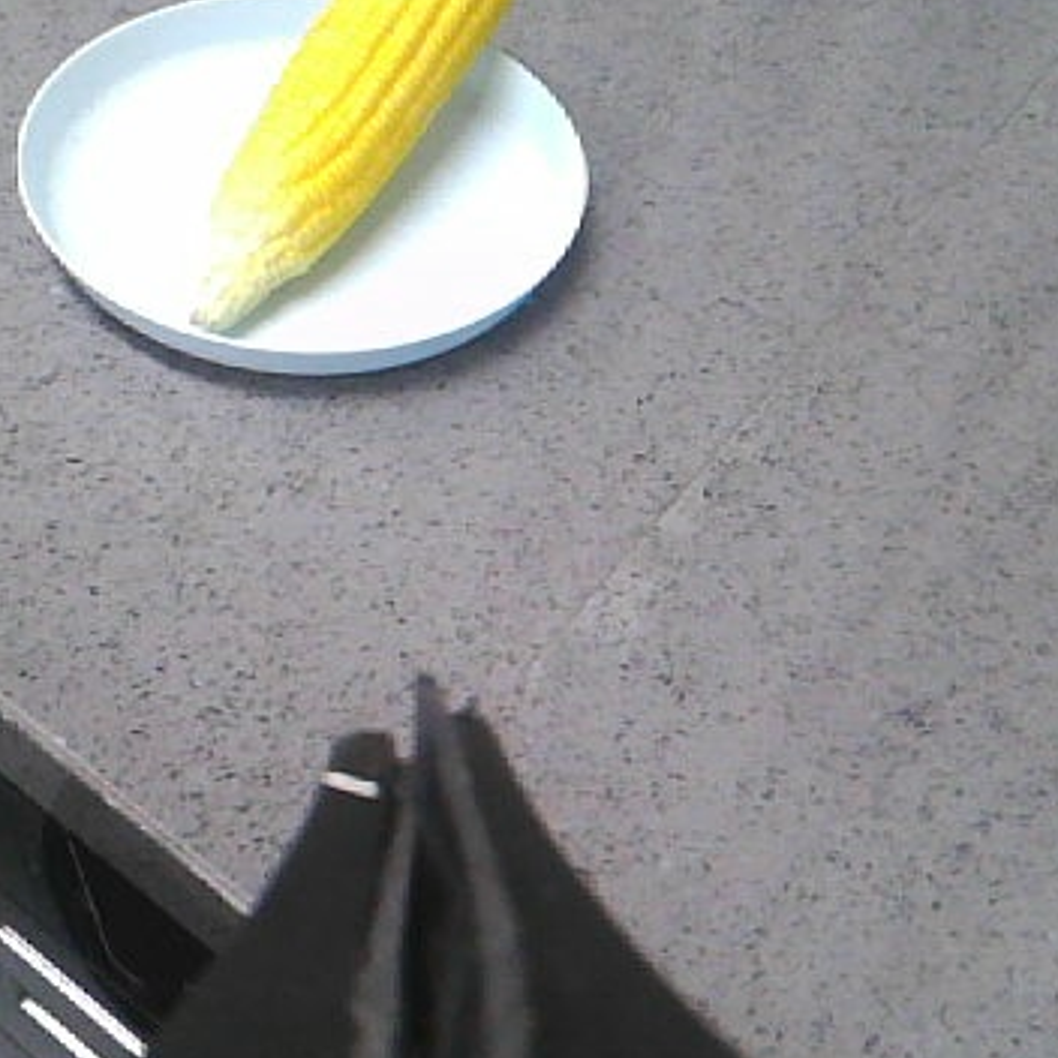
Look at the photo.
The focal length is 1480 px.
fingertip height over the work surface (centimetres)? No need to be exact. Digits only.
22
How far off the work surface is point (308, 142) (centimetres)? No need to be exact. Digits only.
4
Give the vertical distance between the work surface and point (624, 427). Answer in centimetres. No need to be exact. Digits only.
0
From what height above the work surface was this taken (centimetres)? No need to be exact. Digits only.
33
